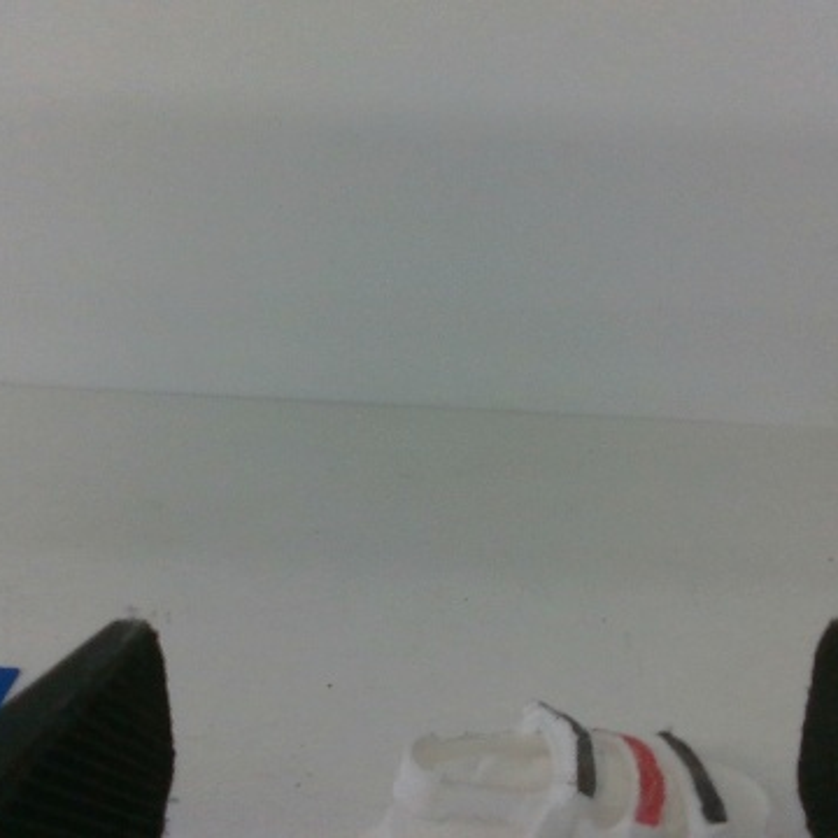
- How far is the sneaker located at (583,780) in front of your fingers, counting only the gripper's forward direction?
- 13.6 centimeters
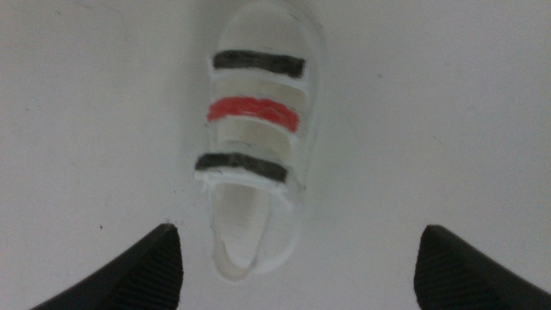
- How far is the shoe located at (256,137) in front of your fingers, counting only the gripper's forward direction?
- 4.7 centimeters
